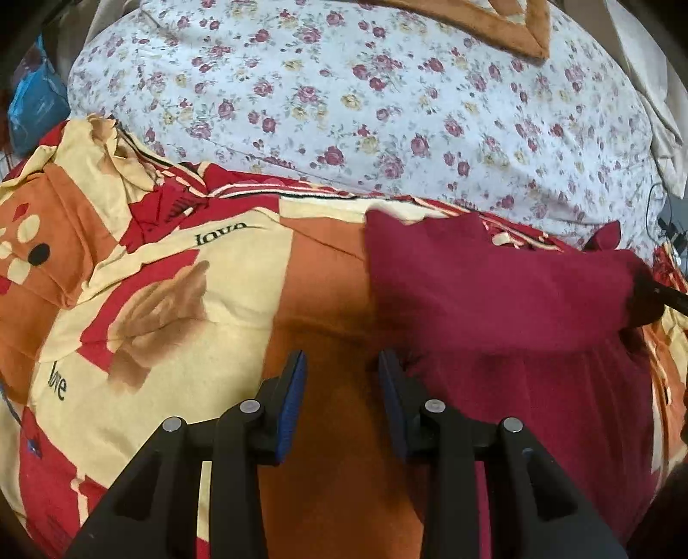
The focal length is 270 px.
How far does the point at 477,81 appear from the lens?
0.871 feet

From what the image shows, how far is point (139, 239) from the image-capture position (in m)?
0.22

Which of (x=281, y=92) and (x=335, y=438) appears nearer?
(x=335, y=438)

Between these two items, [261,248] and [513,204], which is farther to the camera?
[513,204]

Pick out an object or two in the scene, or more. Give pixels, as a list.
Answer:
- maroon garment [495, 293]

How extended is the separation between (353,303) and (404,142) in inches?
9.04

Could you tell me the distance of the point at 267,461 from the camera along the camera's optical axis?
6.4 cm

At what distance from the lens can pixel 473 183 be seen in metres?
0.31

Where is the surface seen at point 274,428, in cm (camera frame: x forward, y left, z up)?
(7.1, 2.1, -4.3)

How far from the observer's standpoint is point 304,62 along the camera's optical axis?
25.5 cm

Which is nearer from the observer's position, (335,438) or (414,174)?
(335,438)

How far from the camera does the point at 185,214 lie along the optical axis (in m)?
0.25

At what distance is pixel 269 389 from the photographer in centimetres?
9.0

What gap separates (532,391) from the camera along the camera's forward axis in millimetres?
129

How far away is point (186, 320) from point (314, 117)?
27.3cm

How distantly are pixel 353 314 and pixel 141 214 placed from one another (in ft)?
0.90

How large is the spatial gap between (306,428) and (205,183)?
31.3 cm

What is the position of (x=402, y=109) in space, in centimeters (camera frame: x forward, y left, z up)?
(27.5, -7.4, 22.7)
